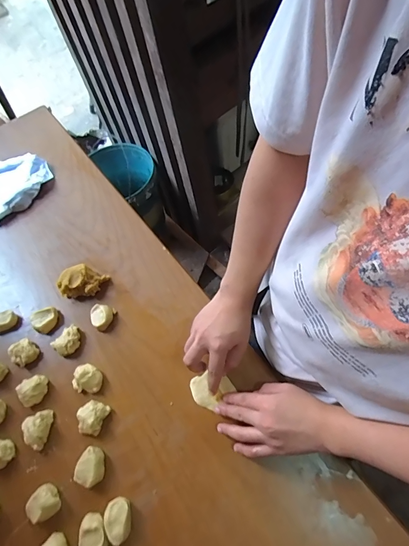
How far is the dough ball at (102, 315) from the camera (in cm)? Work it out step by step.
Edges: (102, 304), (102, 329)
True size ≈ 4.5 cm
Apparent size = 329 - 304 = 25 px
Focal length ≈ 330 px
Distance from the camera = focal length · true size / apparent size = 330 · 4.5 / 25 = 59.4 cm
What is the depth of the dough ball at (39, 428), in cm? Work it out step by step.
Edges: (39, 411), (38, 452)
True size ≈ 6.3 cm
Apparent size = √((39 - 38)² + (452 - 411)²) = 41 px
Distance from the camera = focal length · true size / apparent size = 330 · 6.3 / 41 = 50.7 cm
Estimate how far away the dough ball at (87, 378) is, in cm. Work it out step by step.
Edges: (72, 380), (103, 380)
True size ≈ 5.1 cm
Apparent size = 103 - 72 = 31 px
Distance from the camera = focal length · true size / apparent size = 330 · 5.1 / 31 = 54.3 cm
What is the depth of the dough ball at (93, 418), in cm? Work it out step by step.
Edges: (99, 401), (81, 434)
True size ≈ 5.8 cm
Apparent size = √((99 - 81)² + (434 - 401)²) = 38 px
Distance from the camera = focal length · true size / apparent size = 330 · 5.8 / 38 = 50.4 cm
